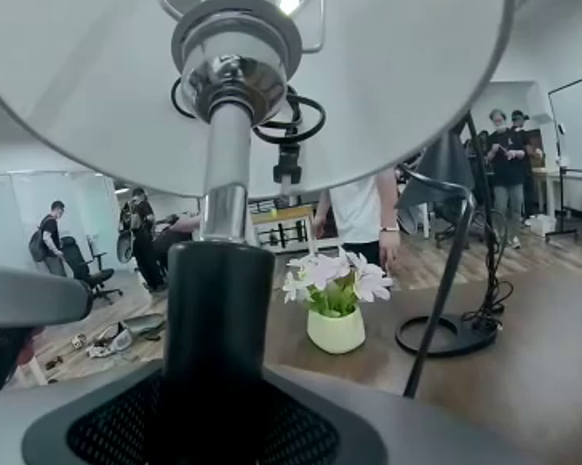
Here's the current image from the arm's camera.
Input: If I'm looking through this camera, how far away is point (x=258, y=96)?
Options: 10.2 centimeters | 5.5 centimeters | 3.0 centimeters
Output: 10.2 centimeters
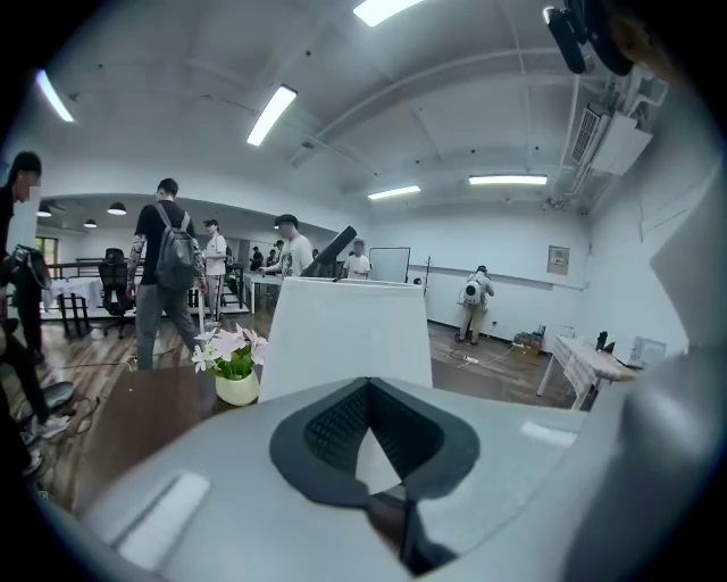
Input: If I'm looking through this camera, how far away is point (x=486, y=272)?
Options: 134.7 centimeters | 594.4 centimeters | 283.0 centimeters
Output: 283.0 centimeters
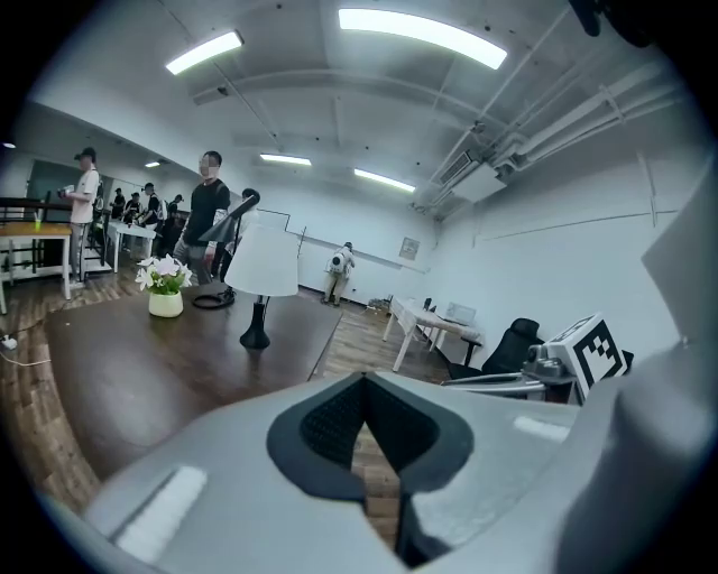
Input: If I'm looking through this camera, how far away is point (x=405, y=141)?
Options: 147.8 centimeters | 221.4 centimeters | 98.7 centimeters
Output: 221.4 centimeters
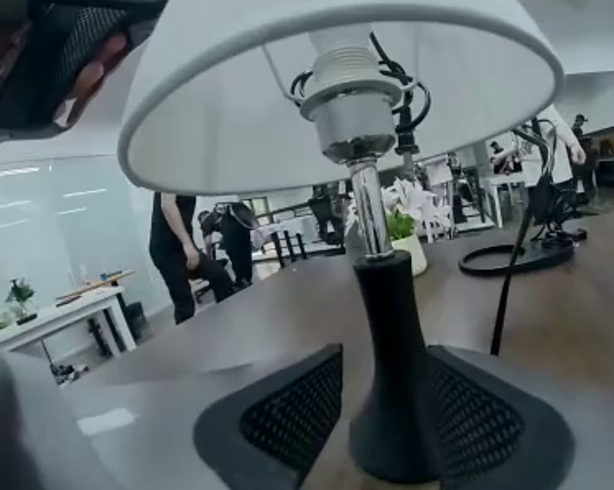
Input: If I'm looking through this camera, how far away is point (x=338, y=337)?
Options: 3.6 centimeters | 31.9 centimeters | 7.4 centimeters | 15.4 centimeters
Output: 31.9 centimeters
